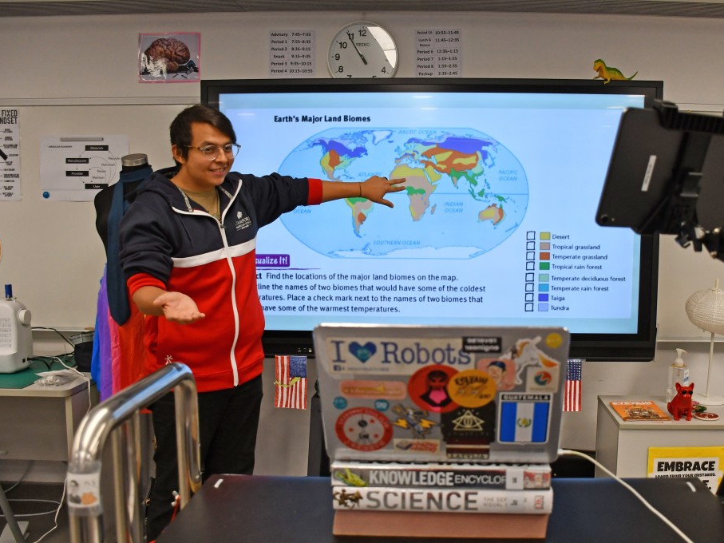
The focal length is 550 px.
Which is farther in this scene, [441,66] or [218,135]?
[441,66]

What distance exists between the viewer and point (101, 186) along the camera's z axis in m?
2.80

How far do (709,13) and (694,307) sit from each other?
1.35 m

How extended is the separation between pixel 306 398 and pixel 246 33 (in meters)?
1.77

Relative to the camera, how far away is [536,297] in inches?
95.4

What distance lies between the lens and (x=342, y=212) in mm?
2488

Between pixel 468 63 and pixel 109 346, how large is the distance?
2.05 m

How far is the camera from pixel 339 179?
2470 mm

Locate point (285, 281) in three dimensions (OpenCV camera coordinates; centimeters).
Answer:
(-34, 4, 251)

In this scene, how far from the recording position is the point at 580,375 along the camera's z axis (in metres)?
2.46

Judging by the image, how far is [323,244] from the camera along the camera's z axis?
98.1 inches

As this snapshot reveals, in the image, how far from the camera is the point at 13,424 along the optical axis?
2.71 m

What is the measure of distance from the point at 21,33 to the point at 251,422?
88.8 inches

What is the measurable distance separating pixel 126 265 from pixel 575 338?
1809 mm

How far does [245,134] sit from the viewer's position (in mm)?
2468

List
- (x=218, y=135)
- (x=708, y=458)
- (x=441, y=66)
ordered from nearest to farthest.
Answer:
(x=218, y=135)
(x=708, y=458)
(x=441, y=66)

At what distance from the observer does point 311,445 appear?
226 cm

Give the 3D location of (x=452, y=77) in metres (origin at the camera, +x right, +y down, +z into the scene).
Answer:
(0.40, -0.86, 2.45)

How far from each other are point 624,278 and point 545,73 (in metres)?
1.02

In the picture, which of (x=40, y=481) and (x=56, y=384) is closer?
(x=56, y=384)

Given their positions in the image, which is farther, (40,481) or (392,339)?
(40,481)

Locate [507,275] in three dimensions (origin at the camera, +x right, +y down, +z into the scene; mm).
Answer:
(642, 19, 2433)

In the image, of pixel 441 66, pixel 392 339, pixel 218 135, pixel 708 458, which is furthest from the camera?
pixel 441 66
